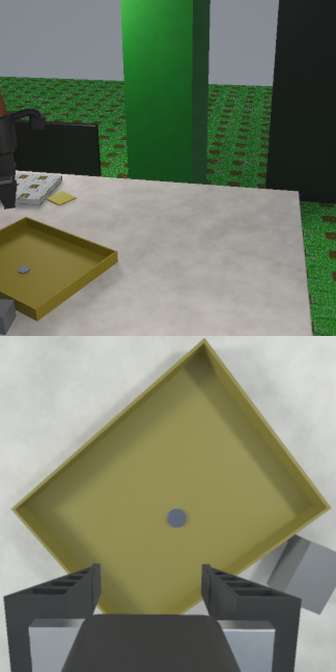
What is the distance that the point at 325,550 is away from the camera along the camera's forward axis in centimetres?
27.2

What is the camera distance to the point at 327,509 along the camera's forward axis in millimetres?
276

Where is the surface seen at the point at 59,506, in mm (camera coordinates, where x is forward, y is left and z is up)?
(286, 134, -3)

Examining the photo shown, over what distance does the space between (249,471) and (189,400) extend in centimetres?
10.8

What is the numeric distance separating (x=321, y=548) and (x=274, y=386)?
0.602 ft

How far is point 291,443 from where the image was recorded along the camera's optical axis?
0.954ft

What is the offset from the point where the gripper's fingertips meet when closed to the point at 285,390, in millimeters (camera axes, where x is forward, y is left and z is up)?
(133, -141, 173)

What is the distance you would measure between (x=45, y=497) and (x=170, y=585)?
191mm

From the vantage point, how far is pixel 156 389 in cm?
26.6

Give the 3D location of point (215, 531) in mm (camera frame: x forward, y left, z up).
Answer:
(299, -57, -34)

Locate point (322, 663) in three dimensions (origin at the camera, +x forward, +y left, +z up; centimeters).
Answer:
(33.2, -19.8, -20.7)

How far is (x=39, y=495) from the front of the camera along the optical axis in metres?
0.284

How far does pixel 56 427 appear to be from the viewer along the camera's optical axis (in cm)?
27.6

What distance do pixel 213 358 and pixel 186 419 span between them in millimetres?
65

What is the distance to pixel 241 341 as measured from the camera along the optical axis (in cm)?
27.3

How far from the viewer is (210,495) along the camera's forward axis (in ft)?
0.959

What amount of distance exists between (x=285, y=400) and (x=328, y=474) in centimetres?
9.9

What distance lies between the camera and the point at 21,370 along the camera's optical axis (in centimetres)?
26.6

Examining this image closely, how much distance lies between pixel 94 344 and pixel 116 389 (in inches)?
2.11
